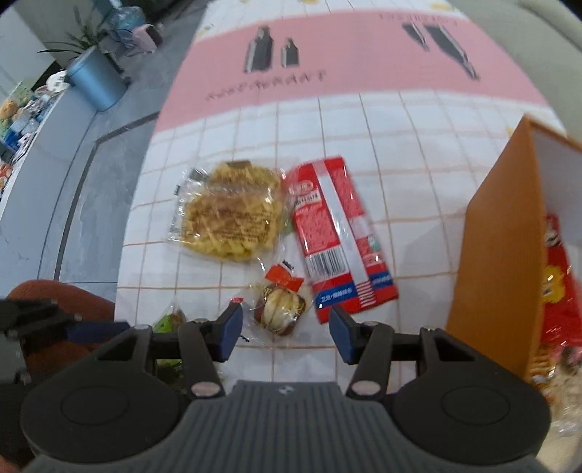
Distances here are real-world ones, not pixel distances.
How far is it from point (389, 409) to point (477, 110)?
0.339m

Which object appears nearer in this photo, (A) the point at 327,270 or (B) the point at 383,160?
(A) the point at 327,270

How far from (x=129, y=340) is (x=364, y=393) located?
0.071 m

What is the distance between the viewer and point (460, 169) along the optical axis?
0.712 ft

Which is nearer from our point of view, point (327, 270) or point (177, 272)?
point (327, 270)

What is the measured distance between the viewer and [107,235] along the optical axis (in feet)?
2.796

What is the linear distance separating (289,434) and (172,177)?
1.002 ft

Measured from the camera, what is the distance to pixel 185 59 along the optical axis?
0.418 meters

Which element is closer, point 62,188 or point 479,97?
point 479,97

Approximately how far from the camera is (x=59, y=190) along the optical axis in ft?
3.561

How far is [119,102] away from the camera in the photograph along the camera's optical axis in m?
1.227

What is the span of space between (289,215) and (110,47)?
2649mm

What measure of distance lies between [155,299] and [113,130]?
4.392 feet

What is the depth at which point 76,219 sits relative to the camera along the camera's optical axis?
95.1cm

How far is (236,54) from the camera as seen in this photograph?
1.207ft

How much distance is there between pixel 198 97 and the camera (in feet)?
1.120

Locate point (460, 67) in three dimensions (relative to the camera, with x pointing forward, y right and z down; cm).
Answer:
(26.4, 24.6, -25.2)

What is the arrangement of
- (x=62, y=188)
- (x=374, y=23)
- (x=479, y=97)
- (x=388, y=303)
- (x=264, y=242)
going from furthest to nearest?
1. (x=62, y=188)
2. (x=374, y=23)
3. (x=479, y=97)
4. (x=264, y=242)
5. (x=388, y=303)

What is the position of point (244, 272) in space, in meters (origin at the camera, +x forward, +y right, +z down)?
(0.229, -0.036, 0.022)

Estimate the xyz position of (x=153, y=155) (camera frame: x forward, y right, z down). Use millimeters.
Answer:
(320, -177, -122)

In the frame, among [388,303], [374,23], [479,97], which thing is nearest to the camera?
[388,303]

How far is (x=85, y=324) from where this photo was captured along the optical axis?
0.153m

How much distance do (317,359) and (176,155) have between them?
0.275 metres
